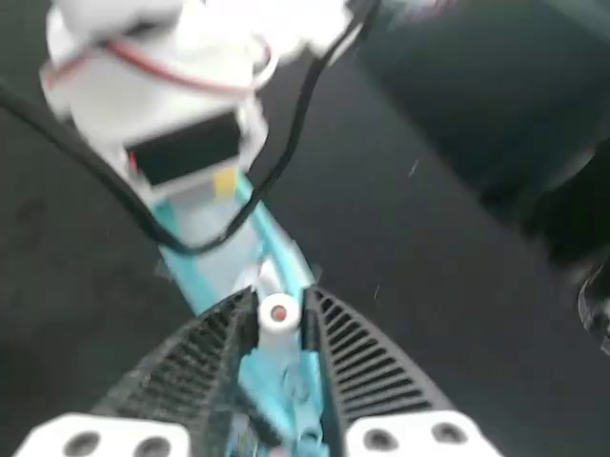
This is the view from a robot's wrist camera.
Prompt: Which of the two, the white stick located at (x=277, y=333) or the surface at (x=153, y=339), is further from the camera?
Response: The surface at (x=153, y=339), I'd say.

Prompt: Which of the two, the surface at (x=508, y=258) or the surface at (x=182, y=314), is further from the camera?
Response: The surface at (x=508, y=258), I'd say.

Prompt: Which of the two, the surface at (x=406, y=89) or the surface at (x=561, y=50), is further from the camera?
Response: The surface at (x=406, y=89), I'd say.

Prompt: Which of the two, the surface at (x=297, y=69) or the surface at (x=67, y=257), is further from the camera?
Response: The surface at (x=297, y=69), I'd say.

Prompt: What is the Euclidean distance between the white stick located at (x=277, y=333) and the surface at (x=297, y=69)?
Response: Roughly 0.462 m in a straight line.

